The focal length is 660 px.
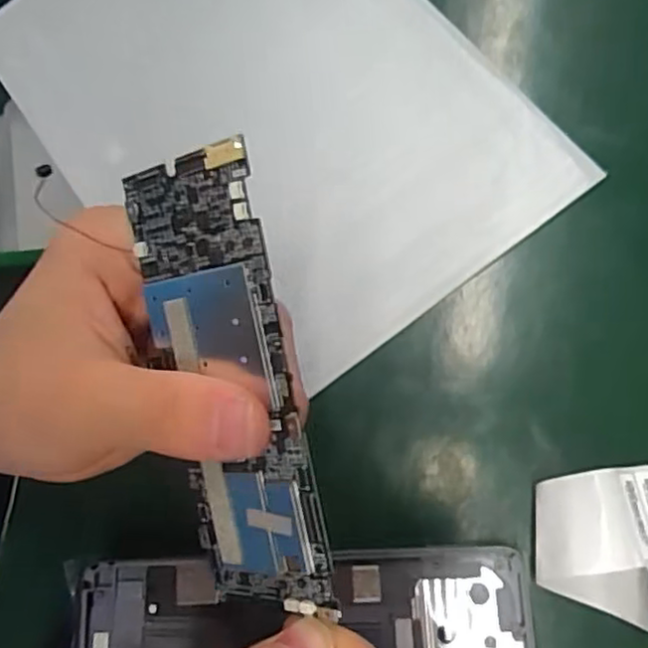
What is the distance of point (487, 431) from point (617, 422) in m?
0.05

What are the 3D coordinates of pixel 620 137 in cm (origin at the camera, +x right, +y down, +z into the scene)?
(13.5, -8.5, 30.1)

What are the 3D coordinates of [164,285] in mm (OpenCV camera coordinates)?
(-44, -10, 180)

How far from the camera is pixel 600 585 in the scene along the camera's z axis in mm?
251

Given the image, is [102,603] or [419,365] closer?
[102,603]

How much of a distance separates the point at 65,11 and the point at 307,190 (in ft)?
0.59

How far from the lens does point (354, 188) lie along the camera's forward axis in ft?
1.01

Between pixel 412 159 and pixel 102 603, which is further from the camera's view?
pixel 412 159

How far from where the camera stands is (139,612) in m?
0.25

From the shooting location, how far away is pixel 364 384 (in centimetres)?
28.5

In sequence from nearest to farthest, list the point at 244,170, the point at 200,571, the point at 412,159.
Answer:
the point at 244,170 < the point at 200,571 < the point at 412,159

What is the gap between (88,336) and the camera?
0.627 feet

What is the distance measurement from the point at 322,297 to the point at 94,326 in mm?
123

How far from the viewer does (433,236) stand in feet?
0.98

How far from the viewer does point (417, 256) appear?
29.7 cm

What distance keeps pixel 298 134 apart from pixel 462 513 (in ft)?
0.63

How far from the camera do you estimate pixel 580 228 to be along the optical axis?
0.29 m

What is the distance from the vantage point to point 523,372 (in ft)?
0.92

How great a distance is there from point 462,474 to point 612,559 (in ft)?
0.21

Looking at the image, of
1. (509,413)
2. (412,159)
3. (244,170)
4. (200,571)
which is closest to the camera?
(244,170)

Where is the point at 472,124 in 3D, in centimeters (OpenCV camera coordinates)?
(7.0, -9.4, 31.1)

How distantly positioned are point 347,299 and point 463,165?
84 mm
